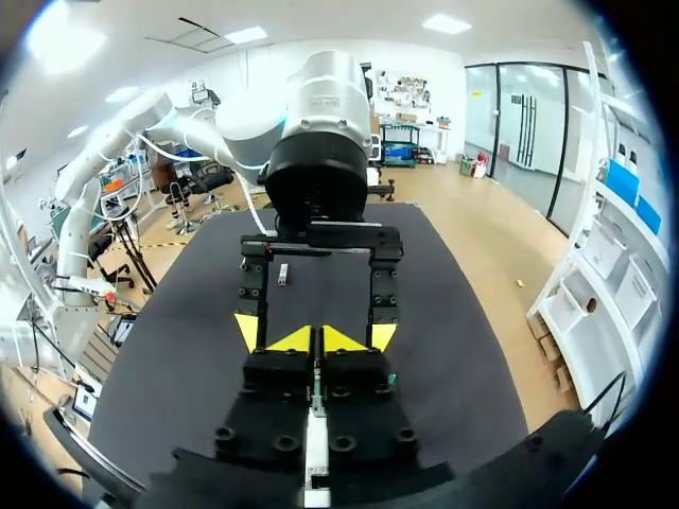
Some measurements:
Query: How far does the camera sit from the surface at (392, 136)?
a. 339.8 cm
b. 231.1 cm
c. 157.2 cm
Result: a. 339.8 cm
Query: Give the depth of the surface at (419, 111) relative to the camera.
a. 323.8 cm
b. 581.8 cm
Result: a. 323.8 cm
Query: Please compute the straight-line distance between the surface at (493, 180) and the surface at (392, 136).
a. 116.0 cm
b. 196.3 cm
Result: b. 196.3 cm
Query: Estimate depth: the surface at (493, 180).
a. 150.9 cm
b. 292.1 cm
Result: b. 292.1 cm
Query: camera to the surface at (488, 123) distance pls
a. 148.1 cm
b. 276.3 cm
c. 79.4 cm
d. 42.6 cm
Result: b. 276.3 cm
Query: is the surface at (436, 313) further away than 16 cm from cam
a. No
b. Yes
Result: b. Yes
